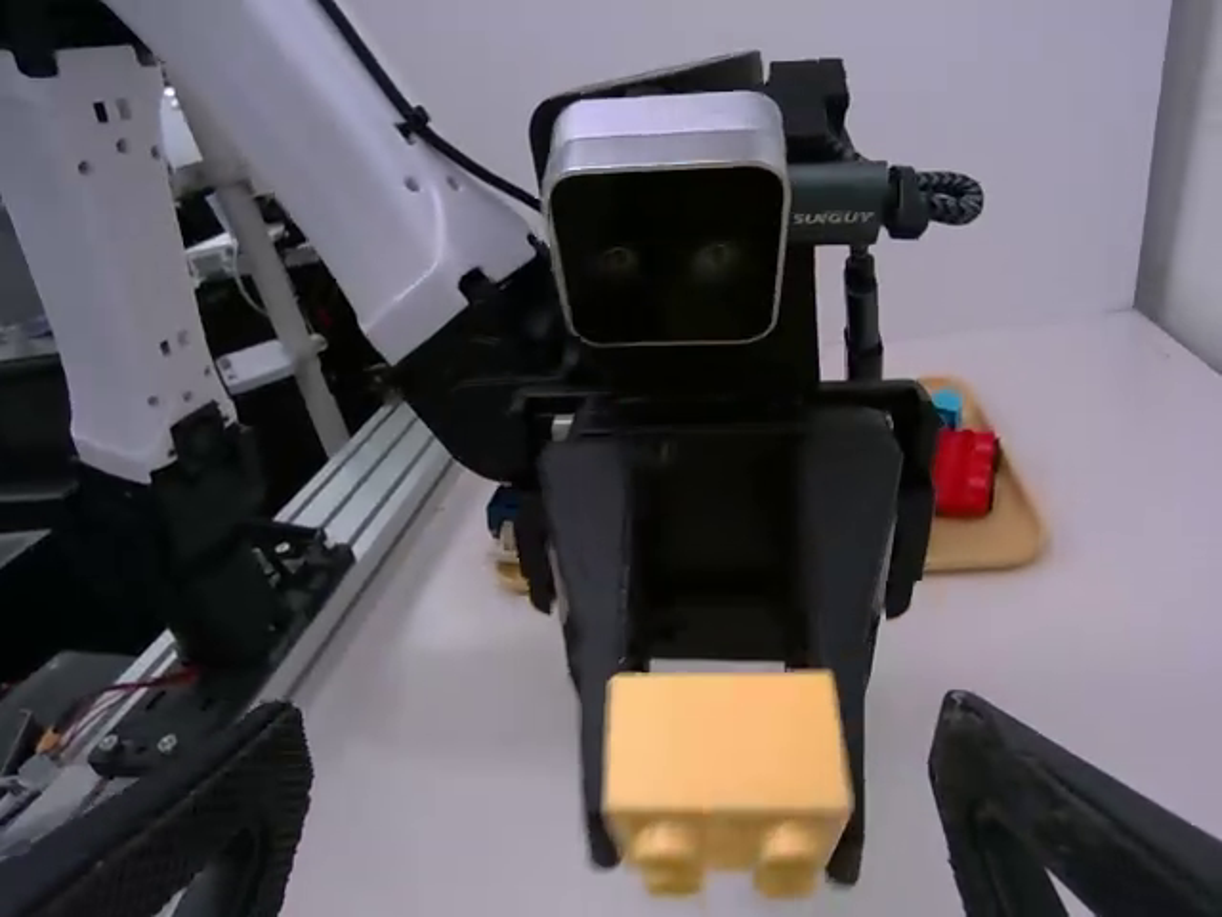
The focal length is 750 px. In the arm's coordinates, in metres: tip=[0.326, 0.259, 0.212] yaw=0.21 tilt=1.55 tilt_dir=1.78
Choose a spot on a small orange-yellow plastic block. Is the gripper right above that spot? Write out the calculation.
Small orange-yellow plastic block: at (728, 765)
Spot straight below the gripper: (630, 786)
Offset right in the image ≈ 0.014 m
Offset up in the image ≈ 0.002 m
Image right, in the arm's axes = (cos(yaw), sin(yaw)) = (cos(0.21), sin(0.21)) = (0.978, 0.208)
Image up, in the arm's axes = (-sin(yaw), cos(yaw)) = (-0.208, 0.978)
Move = offset right × image right + offset up × image up = 0.014 × (0.978, 0.208) + 0.002 × (-0.208, 0.978) = (0.013, 0.005) m
New position = tip + move = (0.326, 0.259) + (0.013, 0.005) = (0.339, 0.264) m
Length of the move = √(0.013² + 0.005²) = 0.014 m
Lined up (within 0.02 m)? 0.014 < 0.02, so yes
